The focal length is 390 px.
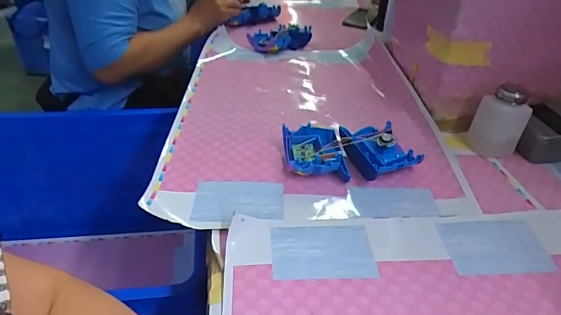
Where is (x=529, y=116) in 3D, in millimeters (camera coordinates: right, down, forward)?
(344, -56, 536)

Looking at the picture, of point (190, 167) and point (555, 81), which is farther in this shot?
point (555, 81)

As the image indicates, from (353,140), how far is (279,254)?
195 millimetres

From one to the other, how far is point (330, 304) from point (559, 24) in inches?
19.52

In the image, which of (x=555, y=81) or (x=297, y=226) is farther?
(x=555, y=81)

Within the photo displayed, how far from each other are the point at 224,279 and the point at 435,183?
0.30 meters

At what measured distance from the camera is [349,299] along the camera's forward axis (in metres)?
0.38

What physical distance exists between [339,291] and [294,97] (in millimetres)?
397

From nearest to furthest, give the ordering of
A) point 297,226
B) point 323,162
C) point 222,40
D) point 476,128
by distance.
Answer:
point 297,226, point 323,162, point 476,128, point 222,40

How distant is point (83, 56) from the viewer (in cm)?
83.5

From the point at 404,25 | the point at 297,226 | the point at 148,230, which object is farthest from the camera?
the point at 148,230

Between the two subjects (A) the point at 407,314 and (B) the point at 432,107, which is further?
(B) the point at 432,107

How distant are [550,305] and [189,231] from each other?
81.5cm

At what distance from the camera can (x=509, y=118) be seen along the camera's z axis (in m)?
0.54

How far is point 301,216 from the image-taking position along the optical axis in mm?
459

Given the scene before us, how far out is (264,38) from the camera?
2.956ft

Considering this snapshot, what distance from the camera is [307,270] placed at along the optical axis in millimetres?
397

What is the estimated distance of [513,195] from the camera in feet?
1.67

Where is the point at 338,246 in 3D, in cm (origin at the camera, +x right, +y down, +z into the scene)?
(6.3, 9.7, 42.3)

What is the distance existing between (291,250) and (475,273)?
193 millimetres

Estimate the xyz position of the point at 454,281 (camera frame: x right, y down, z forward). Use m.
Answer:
(0.178, 0.126, 0.397)

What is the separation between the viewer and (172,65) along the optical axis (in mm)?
952

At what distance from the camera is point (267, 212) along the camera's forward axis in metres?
0.46
